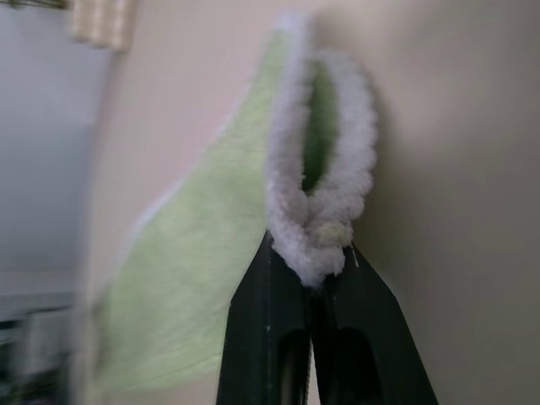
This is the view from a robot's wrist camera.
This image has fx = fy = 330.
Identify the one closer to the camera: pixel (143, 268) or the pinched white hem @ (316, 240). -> the pinched white hem @ (316, 240)
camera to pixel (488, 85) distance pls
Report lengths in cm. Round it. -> approx. 7 cm
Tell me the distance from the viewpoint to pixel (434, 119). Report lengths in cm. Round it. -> approx. 8 cm
